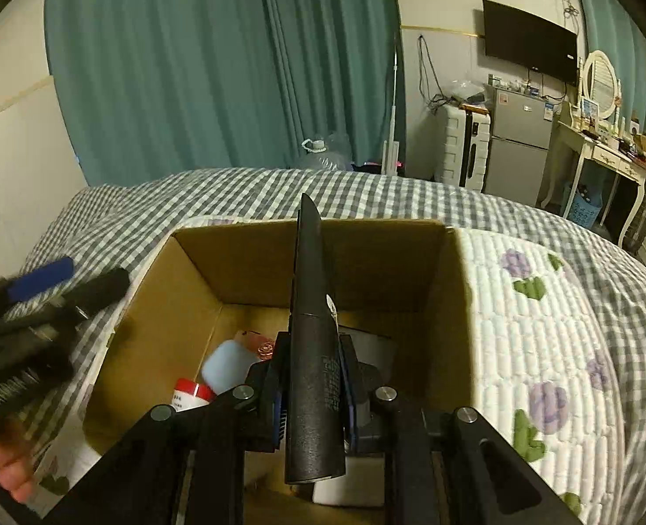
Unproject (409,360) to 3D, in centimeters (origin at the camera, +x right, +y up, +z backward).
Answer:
(7.1, -7.9, -20.3)

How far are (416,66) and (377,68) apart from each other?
27.5cm

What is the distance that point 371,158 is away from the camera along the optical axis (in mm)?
1959

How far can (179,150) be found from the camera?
105.2 centimetres

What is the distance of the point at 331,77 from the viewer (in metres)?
1.623

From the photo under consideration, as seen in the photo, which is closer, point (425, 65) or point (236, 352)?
point (236, 352)

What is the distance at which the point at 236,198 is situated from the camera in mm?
398

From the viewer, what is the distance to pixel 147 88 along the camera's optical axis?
77.3 centimetres

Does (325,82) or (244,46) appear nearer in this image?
(244,46)

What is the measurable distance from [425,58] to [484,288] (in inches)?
70.95

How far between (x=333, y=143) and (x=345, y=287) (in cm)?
175.6

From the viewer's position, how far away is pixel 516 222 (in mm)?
304

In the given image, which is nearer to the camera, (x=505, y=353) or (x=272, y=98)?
(x=505, y=353)

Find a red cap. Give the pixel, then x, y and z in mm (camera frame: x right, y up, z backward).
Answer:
(193, 390), at (-106, -105, -187)

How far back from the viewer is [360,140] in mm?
1876

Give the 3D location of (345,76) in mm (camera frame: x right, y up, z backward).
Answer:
(170, 1321, -1590)

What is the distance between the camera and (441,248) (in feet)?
0.566

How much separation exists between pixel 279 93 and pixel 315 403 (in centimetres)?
215.5
